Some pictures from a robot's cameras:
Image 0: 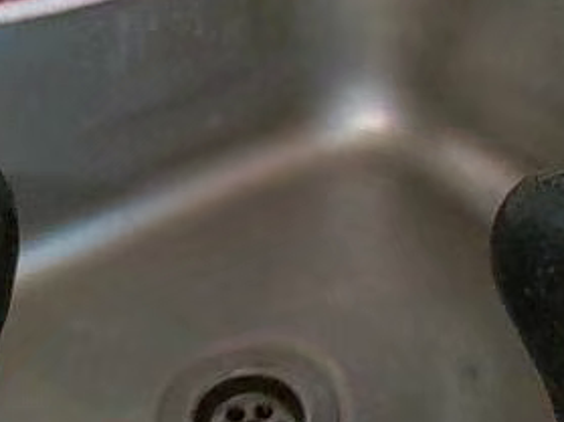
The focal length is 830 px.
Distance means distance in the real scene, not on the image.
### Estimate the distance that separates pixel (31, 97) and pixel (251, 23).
4.7 in

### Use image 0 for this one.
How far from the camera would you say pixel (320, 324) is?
15.8 in

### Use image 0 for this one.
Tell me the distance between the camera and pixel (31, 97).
15.0 in

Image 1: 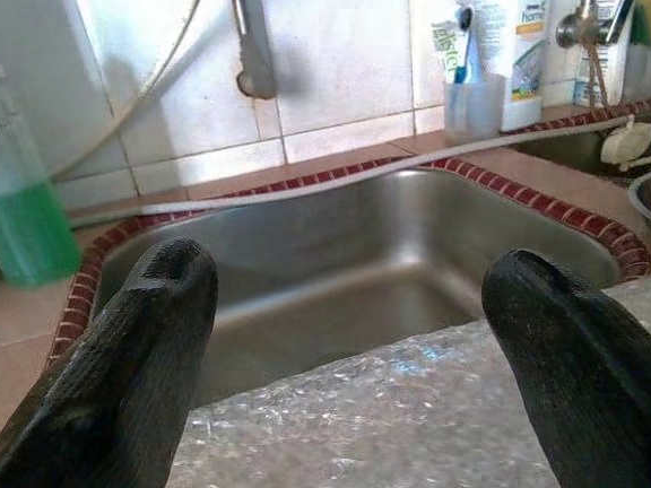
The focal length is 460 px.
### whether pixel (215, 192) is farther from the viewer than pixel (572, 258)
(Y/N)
Y

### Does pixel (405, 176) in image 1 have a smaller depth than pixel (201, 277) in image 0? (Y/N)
N

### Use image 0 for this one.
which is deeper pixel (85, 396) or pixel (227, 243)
pixel (227, 243)

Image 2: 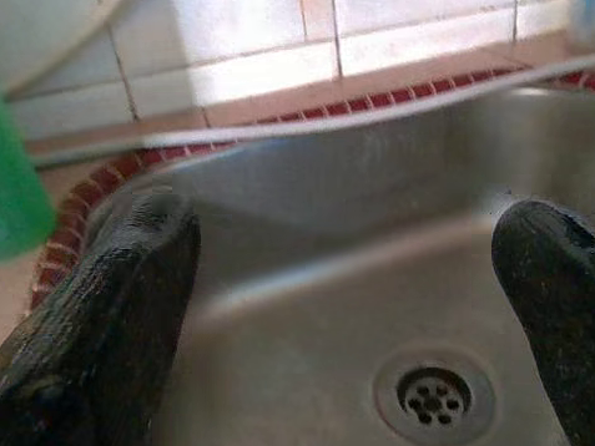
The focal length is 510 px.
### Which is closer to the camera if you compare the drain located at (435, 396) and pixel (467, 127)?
the drain located at (435, 396)

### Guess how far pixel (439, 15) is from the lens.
17.8 in

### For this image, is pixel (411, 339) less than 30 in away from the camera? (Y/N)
Y

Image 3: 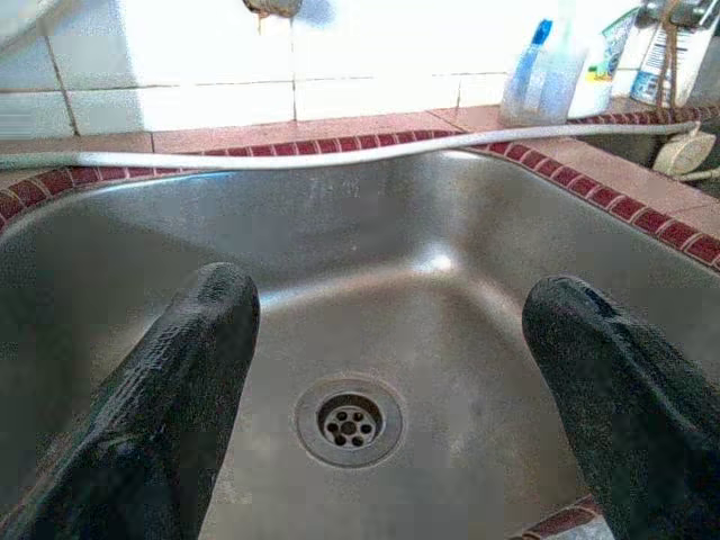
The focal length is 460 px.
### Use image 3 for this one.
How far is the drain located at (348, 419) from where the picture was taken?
13.7 in

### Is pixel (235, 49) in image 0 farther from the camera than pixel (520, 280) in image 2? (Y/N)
Y

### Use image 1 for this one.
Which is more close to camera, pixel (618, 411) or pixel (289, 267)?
pixel (618, 411)

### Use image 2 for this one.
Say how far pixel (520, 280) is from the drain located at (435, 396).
11.1 in

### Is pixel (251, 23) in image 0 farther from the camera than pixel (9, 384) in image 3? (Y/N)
Y

